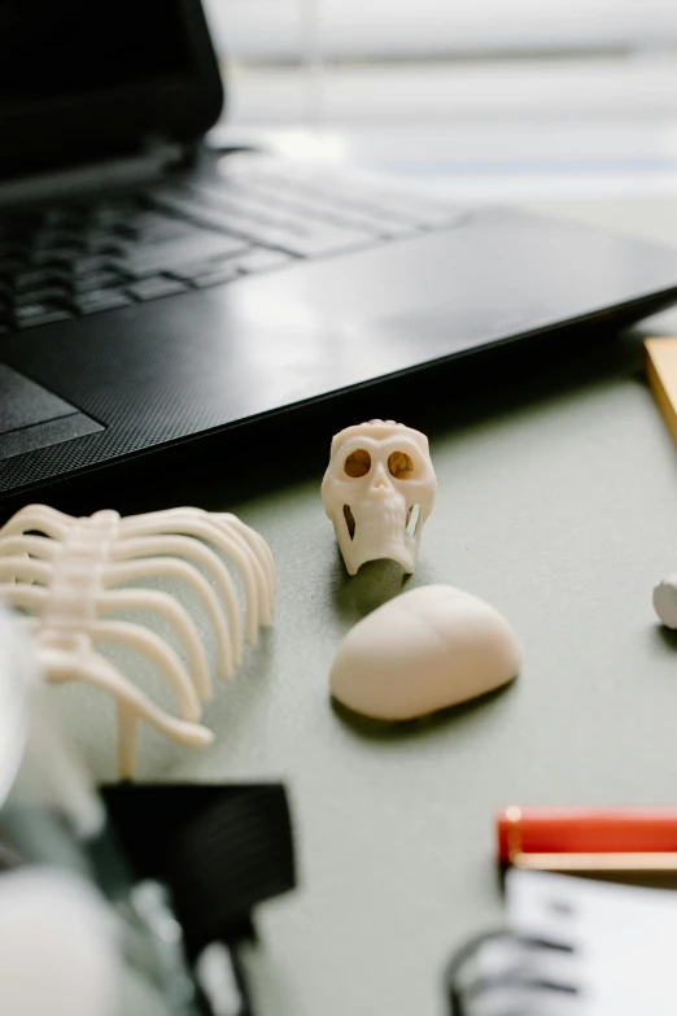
the white egg-shaped stone max extent (inches) ... 2
sensor-to-small white skull figurine distance (inches) ... 18
